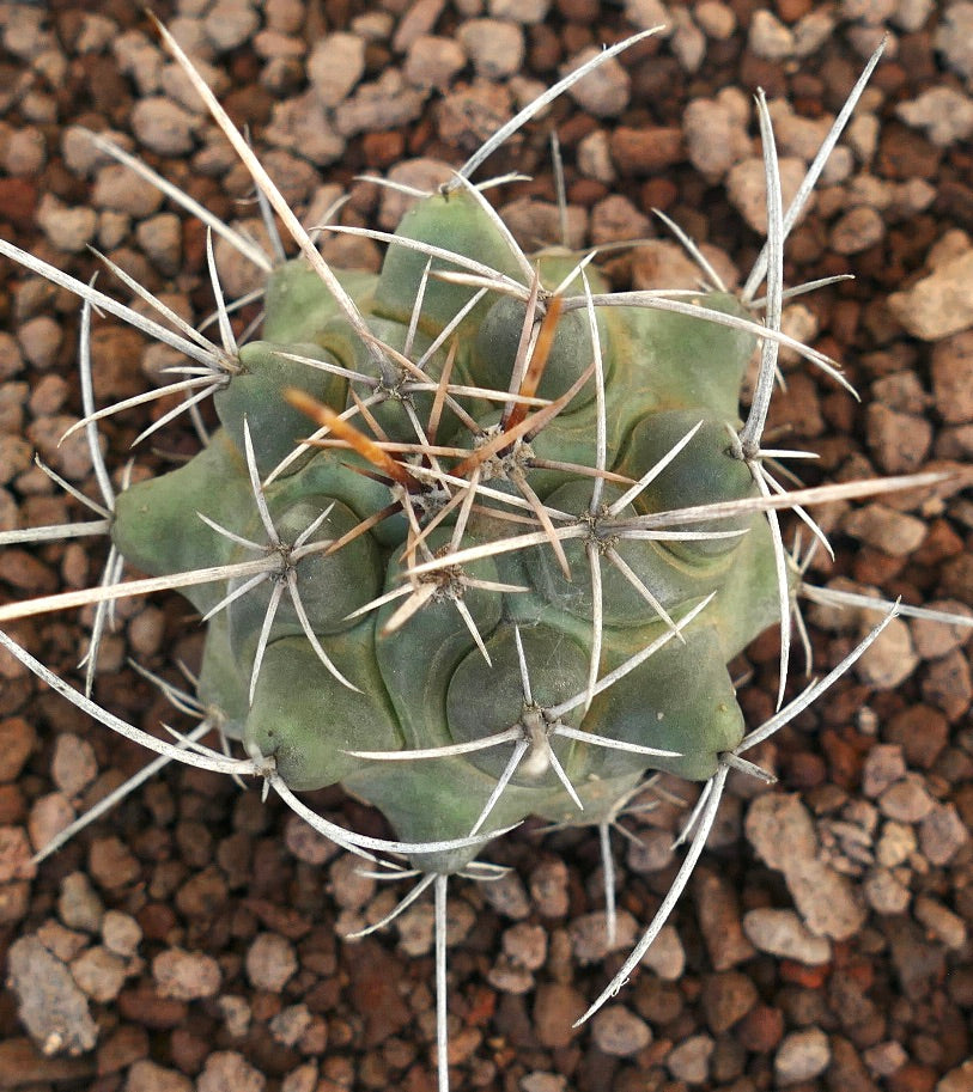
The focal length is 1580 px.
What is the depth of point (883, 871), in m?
0.180
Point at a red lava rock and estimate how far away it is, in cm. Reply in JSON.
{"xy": [557, 1013], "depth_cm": 17.8}
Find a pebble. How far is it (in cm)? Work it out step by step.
Location: (803, 865)
Opposite edges: (758, 797), (849, 937)
Size in pixels = √((849 - 758)² + (937 - 797)²) = 167 px
True size ≈ 1.9 cm
Distance = focal length × true size / size in pixels = 1580 × 1.9 / 167 = 18.0 cm
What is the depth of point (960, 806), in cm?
18.3
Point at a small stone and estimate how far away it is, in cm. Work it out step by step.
Location: (49, 1000)
Opposite edges: (16, 940), (78, 1053)
Size in pixels = √((78 - 16)² + (1053 - 940)²) = 129 px
True size ≈ 1.4 cm
Distance = focal length × true size / size in pixels = 1580 × 1.4 / 129 = 17.1 cm
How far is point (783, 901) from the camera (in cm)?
18.2
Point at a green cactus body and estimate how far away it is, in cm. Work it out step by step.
Location: (372, 563)
Opposite edges: (133, 487), (774, 616)
Size in pixels = √((774 - 133)² + (616 - 487)²) = 654 px
True size ≈ 5.8 cm
Distance = focal length × true size / size in pixels = 1580 × 5.8 / 654 = 14.0 cm
